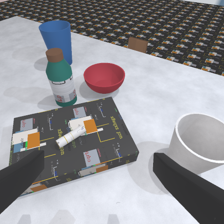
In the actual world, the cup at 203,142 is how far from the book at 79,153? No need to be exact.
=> Straight line: 20 cm.
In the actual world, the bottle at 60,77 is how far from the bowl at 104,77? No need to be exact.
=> Straight line: 15 cm.
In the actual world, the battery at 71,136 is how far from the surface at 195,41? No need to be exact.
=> Straight line: 255 cm.
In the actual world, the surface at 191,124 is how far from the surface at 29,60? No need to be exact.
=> Straight line: 49 cm.
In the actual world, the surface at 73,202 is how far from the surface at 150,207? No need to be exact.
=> Straight line: 11 cm.
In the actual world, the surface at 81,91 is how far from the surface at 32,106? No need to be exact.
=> Straight line: 12 cm.
